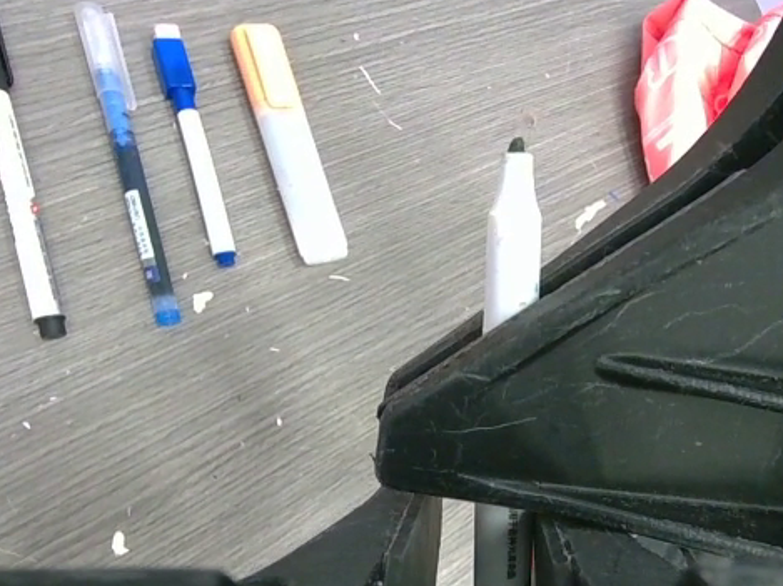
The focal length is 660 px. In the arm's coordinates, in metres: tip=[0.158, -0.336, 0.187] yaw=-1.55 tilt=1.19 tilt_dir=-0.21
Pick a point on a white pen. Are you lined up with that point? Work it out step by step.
White pen: pixel (171, 54)
Where the gripper would land if it went straight down: (477, 466)
Offset right in the picture ≈ -0.074 m
Offset up in the picture ≈ 0.195 m
Picture right, in the arm's axes = (cos(yaw), sin(yaw)) = (cos(-1.55), sin(-1.55)) = (0.021, -1.000)
Picture up, in the arm's axes = (-sin(yaw), cos(yaw)) = (1.000, 0.021)
Move = offset right × picture right + offset up × picture up = -0.074 × (0.021, -1.000) + 0.195 × (1.000, 0.021) = (0.193, 0.078) m
New position = tip + move = (0.158, -0.336) + (0.193, 0.078) = (0.351, -0.258) m
Distance to move = √(0.193² + 0.078²) = 0.208 m
Lined up (within 0.02 m)? 0.208 ≥ 0.02, so no
